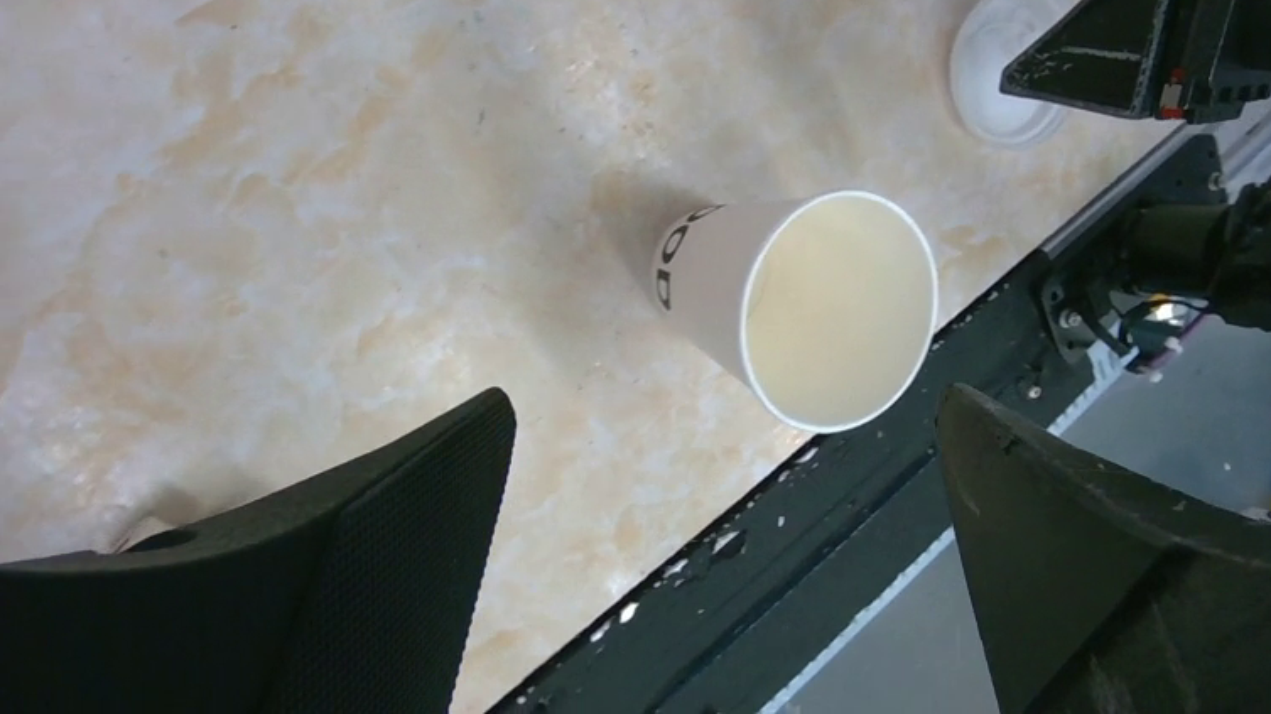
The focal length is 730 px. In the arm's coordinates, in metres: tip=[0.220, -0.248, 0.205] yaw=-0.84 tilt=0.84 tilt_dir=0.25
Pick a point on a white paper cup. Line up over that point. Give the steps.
White paper cup: at (794, 282)
Spot straight below the gripper: (517, 295)
Error right in the picture: about 0.122 m
Error up in the picture: about 0.004 m
Picture right, in the arm's axes = (cos(yaw), sin(yaw)) = (cos(-0.84), sin(-0.84)) = (0.667, -0.745)
Picture up, in the arm's axes = (-sin(yaw), cos(yaw)) = (0.745, 0.667)
Move = error right * picture right + error up * picture up = 0.122 * (0.667, -0.745) + 0.004 * (0.745, 0.667) = (0.084, -0.088) m
Target = tip + move = (0.220, -0.248) + (0.084, -0.088) = (0.304, -0.336) m
Distance to move = sqrt(0.084^2 + (-0.088)^2) = 0.122 m
Lined up already (within 0.02 m)? 0.122 >= 0.02, so no
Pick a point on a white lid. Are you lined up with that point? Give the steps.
White lid: at (1013, 122)
Spot straight below the gripper: (517, 295)
Error right in the picture: about 0.294 m
Error up in the picture: about 0.090 m
Picture right, in the arm's axes = (cos(yaw), sin(yaw)) = (cos(-0.84), sin(-0.84)) = (0.667, -0.745)
Picture up, in the arm's axes = (-sin(yaw), cos(yaw)) = (0.745, 0.667)
Move = error right * picture right + error up * picture up = 0.294 * (0.667, -0.745) + 0.090 * (0.745, 0.667) = (0.263, -0.159) m
Target = tip + move = (0.220, -0.248) + (0.263, -0.159) = (0.483, -0.407) m
Distance to move = sqrt(0.263^2 + (-0.159)^2) = 0.307 m
Lined up (within 0.02 m)? 0.307 >= 0.02, so no
